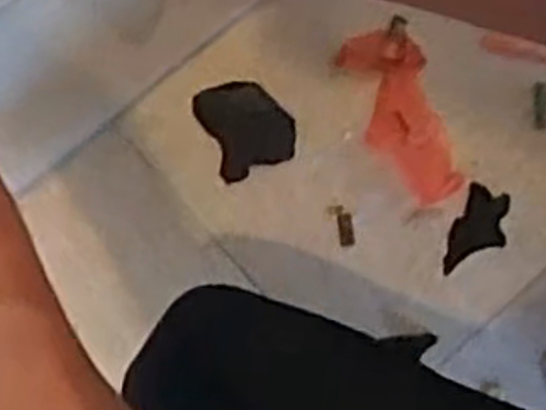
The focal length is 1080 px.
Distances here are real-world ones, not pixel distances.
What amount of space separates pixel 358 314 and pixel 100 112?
239 mm

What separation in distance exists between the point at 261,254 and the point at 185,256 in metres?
0.057

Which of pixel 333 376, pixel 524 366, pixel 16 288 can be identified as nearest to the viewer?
pixel 16 288

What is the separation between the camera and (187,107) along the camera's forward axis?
0.826 meters

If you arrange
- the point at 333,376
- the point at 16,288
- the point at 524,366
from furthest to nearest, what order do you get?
1. the point at 524,366
2. the point at 333,376
3. the point at 16,288

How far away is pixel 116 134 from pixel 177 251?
101mm

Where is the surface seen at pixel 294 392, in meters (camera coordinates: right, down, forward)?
(0.010, 0.092, 0.529)

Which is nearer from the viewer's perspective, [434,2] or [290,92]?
[434,2]

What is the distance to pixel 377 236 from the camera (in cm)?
80.6

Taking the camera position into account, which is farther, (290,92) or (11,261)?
(290,92)

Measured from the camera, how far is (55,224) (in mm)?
780

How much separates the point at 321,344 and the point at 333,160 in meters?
0.279

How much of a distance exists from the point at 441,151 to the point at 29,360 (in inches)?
20.60

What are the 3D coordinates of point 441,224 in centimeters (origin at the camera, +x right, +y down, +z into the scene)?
(12.3, 1.5, 80.8)

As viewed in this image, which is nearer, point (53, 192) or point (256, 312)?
point (256, 312)

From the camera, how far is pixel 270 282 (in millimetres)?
793

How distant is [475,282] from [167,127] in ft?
0.836

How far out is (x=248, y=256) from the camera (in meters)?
0.800

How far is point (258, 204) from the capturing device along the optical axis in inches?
31.95

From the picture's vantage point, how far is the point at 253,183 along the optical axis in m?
0.815

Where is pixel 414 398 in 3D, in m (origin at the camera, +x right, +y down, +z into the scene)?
(0.070, 0.096, 0.537)

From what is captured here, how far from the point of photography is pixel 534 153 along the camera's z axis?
2.721 ft

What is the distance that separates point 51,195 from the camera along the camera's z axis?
785mm
